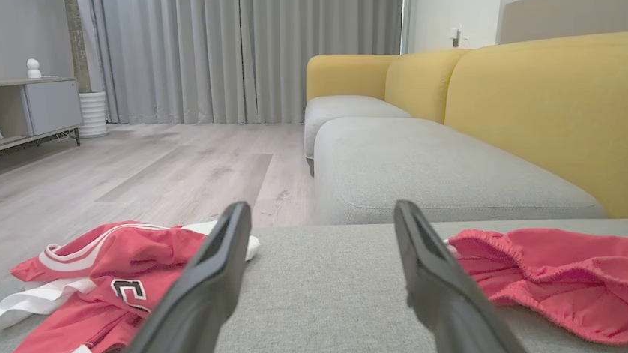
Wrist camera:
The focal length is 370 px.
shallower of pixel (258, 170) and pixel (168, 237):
pixel (168, 237)
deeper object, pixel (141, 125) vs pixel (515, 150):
pixel (141, 125)
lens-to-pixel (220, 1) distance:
3.47 m
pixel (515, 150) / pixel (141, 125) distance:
3.40 m
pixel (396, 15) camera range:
3.57 m
